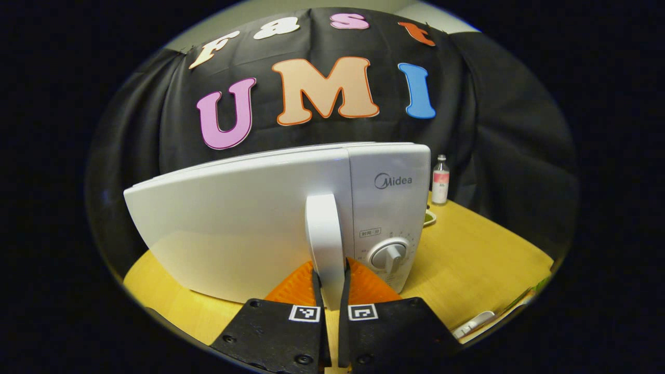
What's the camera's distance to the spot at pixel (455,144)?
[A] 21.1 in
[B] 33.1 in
A
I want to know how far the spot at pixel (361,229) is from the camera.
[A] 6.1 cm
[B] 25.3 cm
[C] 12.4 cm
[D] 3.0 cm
C
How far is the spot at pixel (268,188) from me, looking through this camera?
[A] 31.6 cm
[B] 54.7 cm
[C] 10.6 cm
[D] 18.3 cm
C
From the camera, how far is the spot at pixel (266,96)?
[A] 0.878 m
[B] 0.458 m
B
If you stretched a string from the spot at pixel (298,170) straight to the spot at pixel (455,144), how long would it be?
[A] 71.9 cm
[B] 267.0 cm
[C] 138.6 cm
A
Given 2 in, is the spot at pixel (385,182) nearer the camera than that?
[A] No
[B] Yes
A
